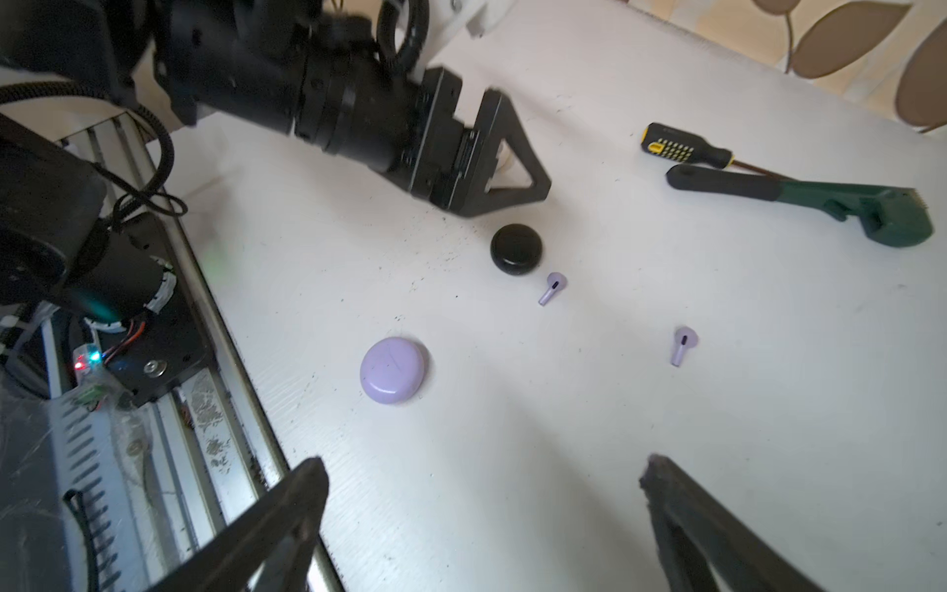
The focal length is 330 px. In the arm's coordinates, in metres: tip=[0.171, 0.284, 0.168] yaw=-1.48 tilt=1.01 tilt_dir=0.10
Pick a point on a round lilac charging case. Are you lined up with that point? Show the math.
Round lilac charging case: at (392, 364)
Spot straight below the gripper: (487, 491)
Error right in the image ≈ -0.071 m
Error up in the image ≈ 0.080 m
Image right, in the arm's axes = (cos(yaw), sin(yaw)) = (cos(-1.48), sin(-1.48)) = (0.091, -0.996)
Image up, in the arm's axes = (-sin(yaw), cos(yaw)) = (0.996, 0.091)
Move = error right × image right + error up × image up = -0.071 × (0.091, -0.996) + 0.080 × (0.996, 0.091) = (0.073, 0.078) m
Goal = tip + move = (0.171, 0.284) + (0.073, 0.078) = (0.244, 0.362) m
Distance to move = √(0.073² + 0.078²) = 0.107 m
Lined up (within 0.02 m)? 0.107 ≥ 0.02, so no
